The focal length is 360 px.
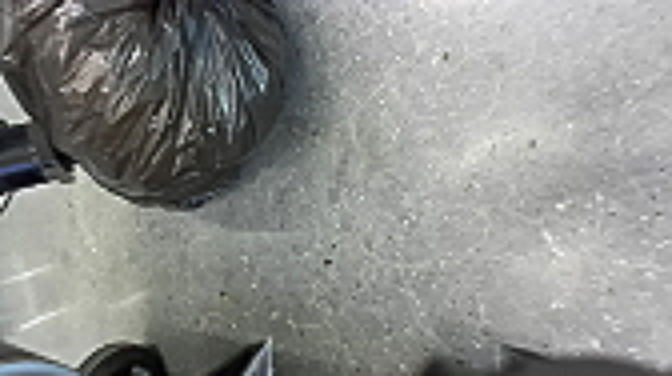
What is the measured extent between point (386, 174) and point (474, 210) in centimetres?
8.5

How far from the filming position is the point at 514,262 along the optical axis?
11.42 inches

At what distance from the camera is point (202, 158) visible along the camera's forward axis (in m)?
0.320

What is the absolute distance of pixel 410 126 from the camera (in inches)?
12.72

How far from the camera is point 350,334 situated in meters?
0.393

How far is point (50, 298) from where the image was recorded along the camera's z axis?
90.9 centimetres

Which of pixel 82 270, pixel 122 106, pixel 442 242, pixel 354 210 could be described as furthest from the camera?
pixel 82 270

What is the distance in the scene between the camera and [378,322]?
37.1 cm

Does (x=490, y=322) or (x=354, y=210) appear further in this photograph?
(x=354, y=210)

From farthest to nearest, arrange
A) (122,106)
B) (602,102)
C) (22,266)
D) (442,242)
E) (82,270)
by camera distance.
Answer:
(22,266), (82,270), (442,242), (122,106), (602,102)

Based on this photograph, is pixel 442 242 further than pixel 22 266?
No

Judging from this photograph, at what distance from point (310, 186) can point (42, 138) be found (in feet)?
0.895

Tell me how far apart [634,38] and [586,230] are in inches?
5.14

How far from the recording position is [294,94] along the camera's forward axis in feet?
1.280

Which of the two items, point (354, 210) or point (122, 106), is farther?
point (354, 210)

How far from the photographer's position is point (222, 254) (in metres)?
0.498

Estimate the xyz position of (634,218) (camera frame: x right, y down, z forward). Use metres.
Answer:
(0.202, 0.020, 0.243)

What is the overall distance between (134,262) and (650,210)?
702mm

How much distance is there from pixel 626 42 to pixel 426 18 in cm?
14.0

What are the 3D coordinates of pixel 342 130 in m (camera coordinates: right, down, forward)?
(0.007, -0.058, 0.363)

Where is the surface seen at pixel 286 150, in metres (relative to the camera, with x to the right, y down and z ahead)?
(-0.055, -0.043, 0.407)

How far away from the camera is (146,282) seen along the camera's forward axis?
2.050ft

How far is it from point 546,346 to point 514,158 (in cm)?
15.1
